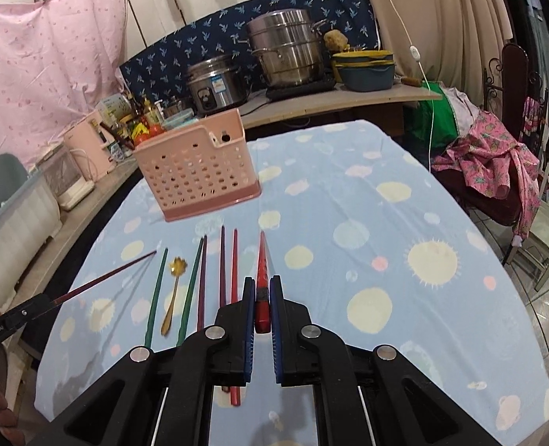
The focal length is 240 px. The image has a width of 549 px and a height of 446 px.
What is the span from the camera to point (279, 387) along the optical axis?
176 millimetres

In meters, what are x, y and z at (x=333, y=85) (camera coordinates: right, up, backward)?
(0.233, 0.533, -0.824)

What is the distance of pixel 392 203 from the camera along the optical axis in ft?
1.033

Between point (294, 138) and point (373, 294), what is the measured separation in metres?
0.457

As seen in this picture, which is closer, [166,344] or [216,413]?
[216,413]

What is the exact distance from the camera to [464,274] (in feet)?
0.664

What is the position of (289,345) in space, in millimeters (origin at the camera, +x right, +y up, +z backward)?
(5, -38, -68)

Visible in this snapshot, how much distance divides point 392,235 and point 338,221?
75mm

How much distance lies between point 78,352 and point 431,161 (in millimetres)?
1179

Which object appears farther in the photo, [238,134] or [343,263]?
[238,134]

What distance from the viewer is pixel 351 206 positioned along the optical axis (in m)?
0.331

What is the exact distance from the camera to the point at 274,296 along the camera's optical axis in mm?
97

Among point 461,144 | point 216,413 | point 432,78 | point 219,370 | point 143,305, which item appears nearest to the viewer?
point 219,370

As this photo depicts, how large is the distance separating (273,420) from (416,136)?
1036 millimetres

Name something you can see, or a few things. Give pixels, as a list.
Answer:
- red chopstick [262,259]

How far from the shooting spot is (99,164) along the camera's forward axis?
0.721 meters

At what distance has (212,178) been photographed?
15.08 inches

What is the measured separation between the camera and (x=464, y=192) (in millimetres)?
686
